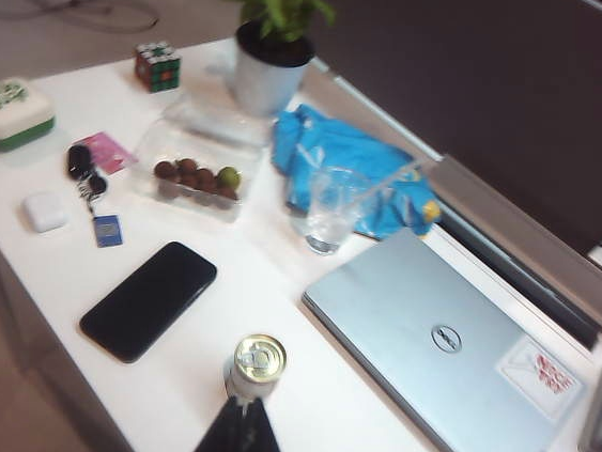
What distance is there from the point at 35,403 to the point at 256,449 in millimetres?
1352

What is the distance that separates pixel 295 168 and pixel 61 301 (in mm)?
385

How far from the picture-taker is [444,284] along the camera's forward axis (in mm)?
697

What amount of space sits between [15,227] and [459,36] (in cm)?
71.7

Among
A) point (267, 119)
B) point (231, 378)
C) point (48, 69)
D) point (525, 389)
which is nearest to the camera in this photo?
point (231, 378)

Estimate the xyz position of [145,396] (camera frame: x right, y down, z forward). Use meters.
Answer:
(-0.165, 0.182, 0.514)

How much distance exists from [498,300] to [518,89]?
32.8cm

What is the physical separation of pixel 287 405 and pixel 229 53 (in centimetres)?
74.3

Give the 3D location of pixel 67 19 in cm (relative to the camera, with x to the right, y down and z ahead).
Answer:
(-111.4, -98.6, 232.0)

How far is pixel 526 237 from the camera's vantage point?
31.80 inches

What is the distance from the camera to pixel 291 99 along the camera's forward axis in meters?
0.88

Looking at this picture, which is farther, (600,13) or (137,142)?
(137,142)

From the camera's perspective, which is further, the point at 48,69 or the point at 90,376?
the point at 48,69

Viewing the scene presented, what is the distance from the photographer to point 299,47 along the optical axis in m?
0.84

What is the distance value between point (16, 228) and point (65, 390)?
0.79m

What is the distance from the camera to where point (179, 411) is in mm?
511

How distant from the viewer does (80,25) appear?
231.8cm

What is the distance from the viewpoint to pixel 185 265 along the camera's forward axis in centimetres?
62.5

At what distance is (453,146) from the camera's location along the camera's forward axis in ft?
2.92

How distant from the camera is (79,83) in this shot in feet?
2.73

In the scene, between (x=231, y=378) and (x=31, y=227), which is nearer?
(x=231, y=378)

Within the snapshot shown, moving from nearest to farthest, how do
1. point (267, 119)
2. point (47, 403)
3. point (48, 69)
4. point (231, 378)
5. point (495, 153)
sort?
point (231, 378) < point (495, 153) < point (267, 119) < point (47, 403) < point (48, 69)

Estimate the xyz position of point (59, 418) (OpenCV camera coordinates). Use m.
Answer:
(-0.594, 0.473, 1.187)
